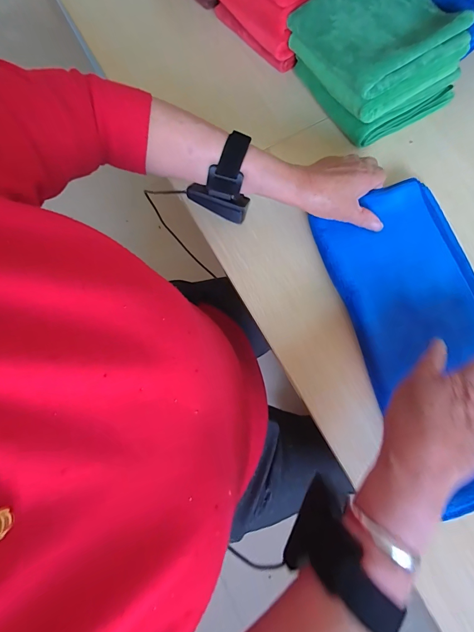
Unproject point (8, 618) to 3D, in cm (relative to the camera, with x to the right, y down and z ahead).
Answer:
(-8.4, 11.0, 15.0)

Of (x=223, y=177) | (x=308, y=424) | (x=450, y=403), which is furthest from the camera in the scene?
(x=308, y=424)

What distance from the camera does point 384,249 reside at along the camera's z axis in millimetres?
360

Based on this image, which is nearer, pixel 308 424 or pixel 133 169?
pixel 133 169

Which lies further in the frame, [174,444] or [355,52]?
[355,52]

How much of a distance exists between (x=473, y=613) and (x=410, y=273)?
0.323 metres

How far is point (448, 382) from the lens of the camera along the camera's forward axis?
0.279 meters

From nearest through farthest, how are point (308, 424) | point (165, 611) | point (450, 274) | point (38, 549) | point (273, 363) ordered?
point (38, 549)
point (165, 611)
point (450, 274)
point (308, 424)
point (273, 363)

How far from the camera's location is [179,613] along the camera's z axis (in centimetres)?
19.8

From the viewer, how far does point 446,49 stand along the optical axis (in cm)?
31.4

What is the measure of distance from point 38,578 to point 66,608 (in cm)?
1.7

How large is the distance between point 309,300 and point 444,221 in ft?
0.634

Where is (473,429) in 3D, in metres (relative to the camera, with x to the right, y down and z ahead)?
(0.195, 0.087, 0.265)

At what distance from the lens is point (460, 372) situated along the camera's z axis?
0.933 ft

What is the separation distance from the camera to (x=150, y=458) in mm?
202

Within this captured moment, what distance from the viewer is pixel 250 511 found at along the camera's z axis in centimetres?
49.8

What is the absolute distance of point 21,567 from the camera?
0.514 ft

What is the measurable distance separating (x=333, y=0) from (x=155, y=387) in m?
0.472

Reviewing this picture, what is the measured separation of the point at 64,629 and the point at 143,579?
34 millimetres

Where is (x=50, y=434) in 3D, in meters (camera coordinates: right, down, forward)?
(-0.084, 0.050, 0.169)

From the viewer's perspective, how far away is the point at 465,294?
349mm

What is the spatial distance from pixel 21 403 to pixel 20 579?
67mm

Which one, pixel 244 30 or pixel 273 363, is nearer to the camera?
pixel 244 30
